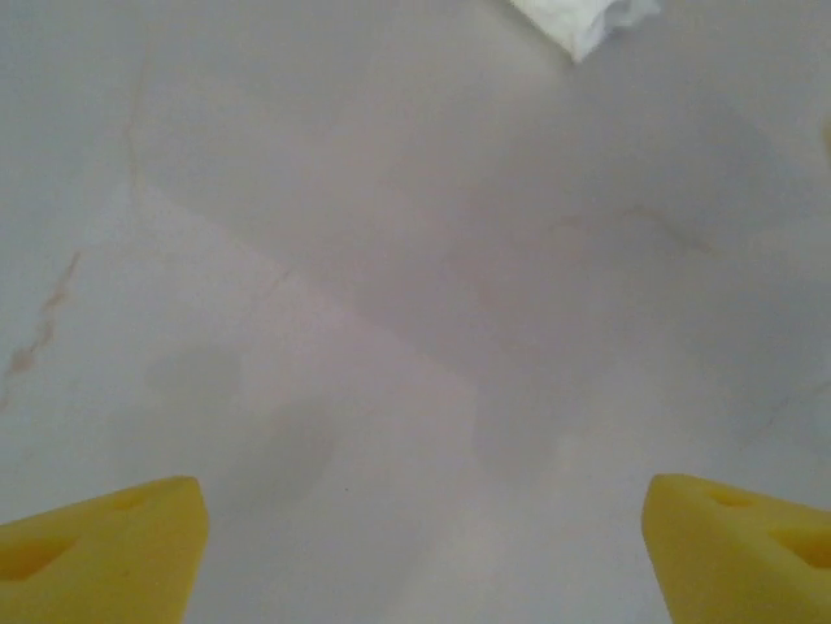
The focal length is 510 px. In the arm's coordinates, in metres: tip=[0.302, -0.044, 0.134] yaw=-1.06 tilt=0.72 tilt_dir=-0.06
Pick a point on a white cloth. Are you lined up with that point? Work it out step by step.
White cloth: pixel (578, 25)
Going straight down, the gripper lands at: (296, 441)
Error right in the image ≈ 0.126 m
Error up in the image ≈ 0.193 m
Image right, in the arm's axes = (cos(yaw), sin(yaw)) = (cos(-1.06), sin(-1.06)) = (0.489, -0.872)
Image up, in the arm's axes = (-sin(yaw), cos(yaw)) = (0.872, 0.489)
Move = error right · image right + error up · image up = 0.126 · (0.489, -0.872) + 0.193 · (0.872, 0.489) = (0.230, -0.015) m
Goal = tip + move = (0.302, -0.044) + (0.230, -0.015) = (0.532, -0.059) m
Length of the move = √(0.230² + (-0.015)²) = 0.230 m
Lined up (within 0.02 m)? 0.230 ≥ 0.02, so no
